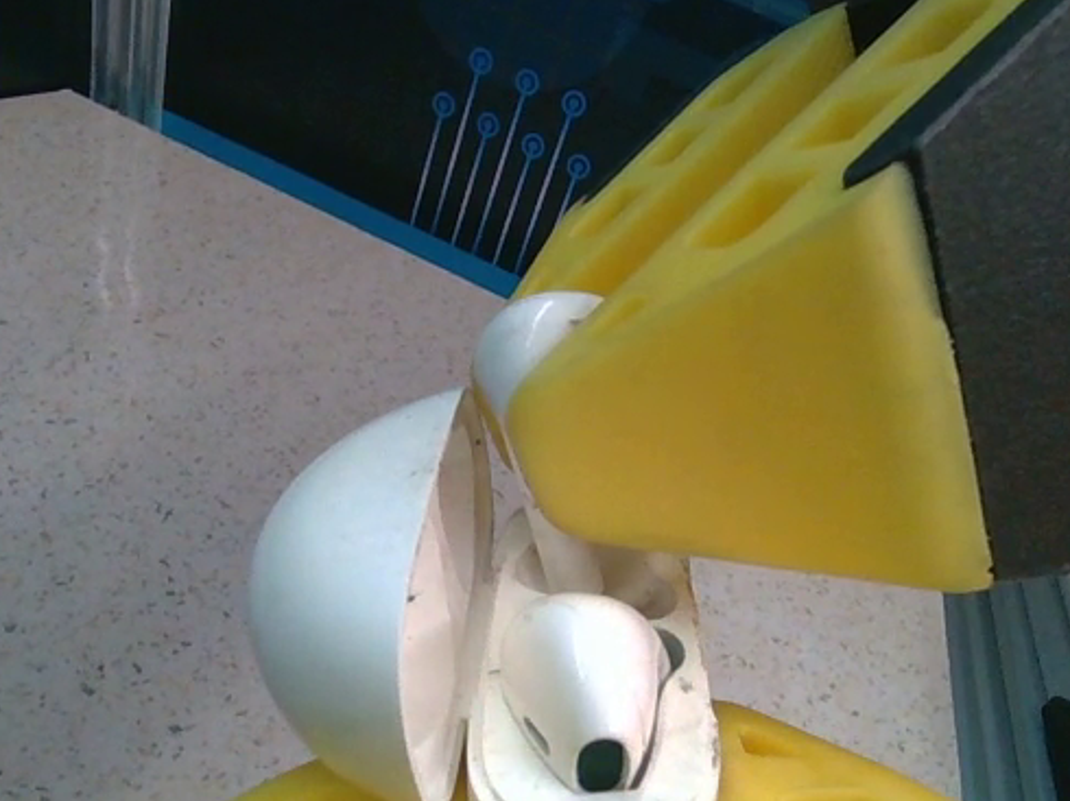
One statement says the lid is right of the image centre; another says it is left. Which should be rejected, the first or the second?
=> The first
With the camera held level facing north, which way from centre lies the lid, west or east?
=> West
